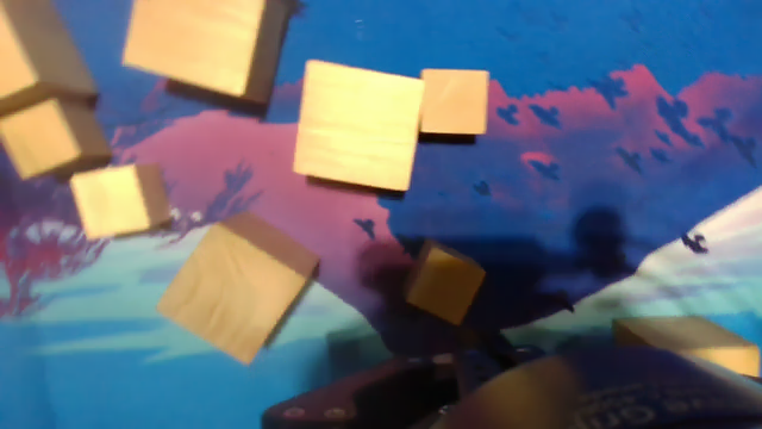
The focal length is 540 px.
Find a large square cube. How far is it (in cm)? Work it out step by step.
Location: (203, 42)
Opposite edges: (131, 20), (279, 53)
Apparent size = sqrt((279 - 131)^2 + (53 - 20)^2) = 152 px
Physical size ≈ 6.4 cm
Distance from the camera = focal length * physical size / apparent size = 540 * 6.4 / 152 = 22.7 cm
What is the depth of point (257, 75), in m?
0.239
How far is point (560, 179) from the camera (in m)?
0.284
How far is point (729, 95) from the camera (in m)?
0.281
